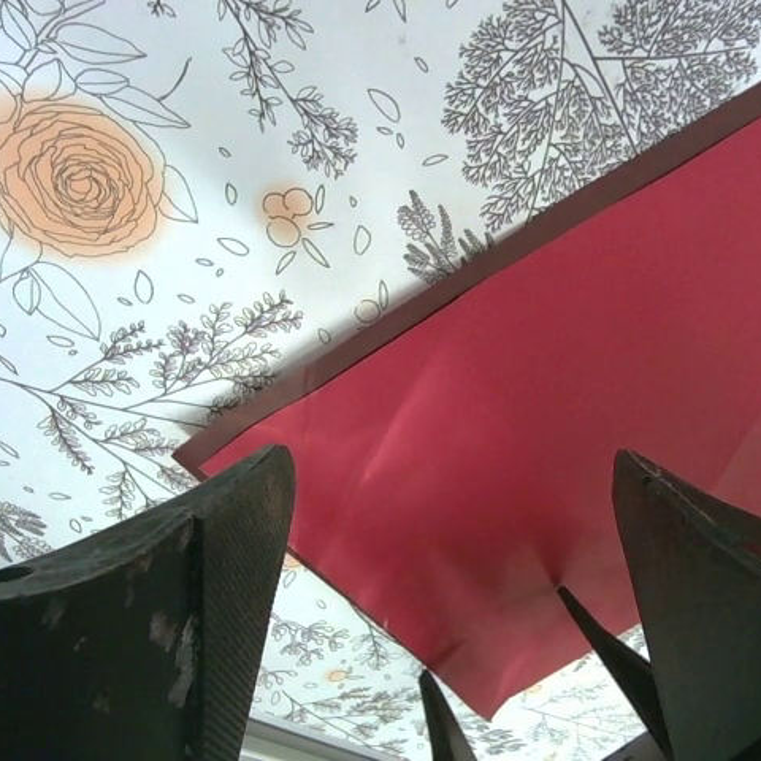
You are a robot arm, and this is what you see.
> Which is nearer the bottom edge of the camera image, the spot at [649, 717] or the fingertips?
the spot at [649, 717]
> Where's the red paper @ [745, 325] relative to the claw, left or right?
right
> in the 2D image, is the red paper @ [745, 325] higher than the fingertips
yes
